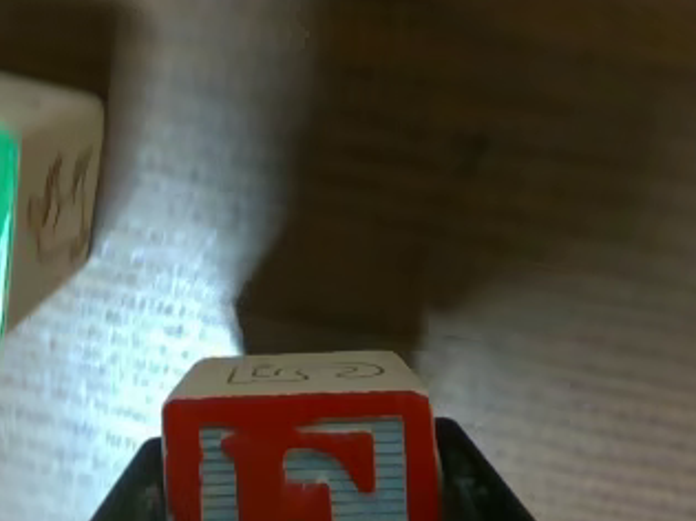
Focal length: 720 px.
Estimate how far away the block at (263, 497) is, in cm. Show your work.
Real size: about 2.9 cm
Edges: (168, 502), (438, 490)
Apparent size = sqrt((438 - 168)^2 + (502 - 490)^2) = 270 px
Depth = focal length * real size / apparent size = 720 * 2.9 / 270 = 7.7 cm
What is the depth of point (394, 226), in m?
0.112
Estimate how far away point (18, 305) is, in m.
0.093
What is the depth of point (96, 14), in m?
0.108
